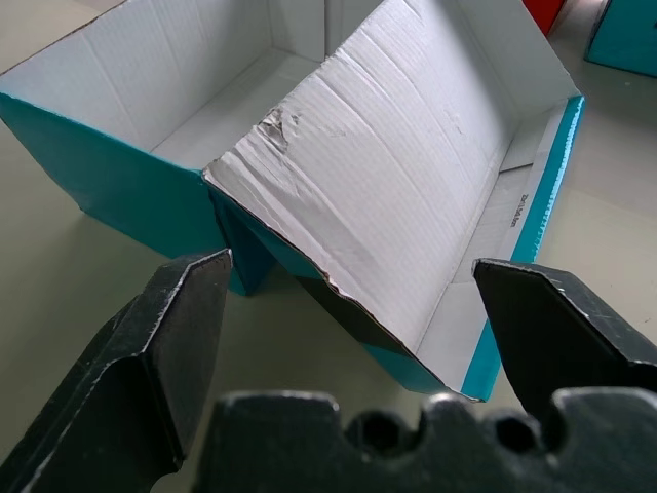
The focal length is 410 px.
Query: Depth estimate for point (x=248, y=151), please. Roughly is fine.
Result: 0.15 metres
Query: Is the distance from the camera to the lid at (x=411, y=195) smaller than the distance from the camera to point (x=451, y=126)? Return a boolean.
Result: true
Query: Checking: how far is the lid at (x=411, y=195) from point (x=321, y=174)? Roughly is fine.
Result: 0.06 metres
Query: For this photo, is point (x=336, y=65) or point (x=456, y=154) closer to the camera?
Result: point (x=336, y=65)
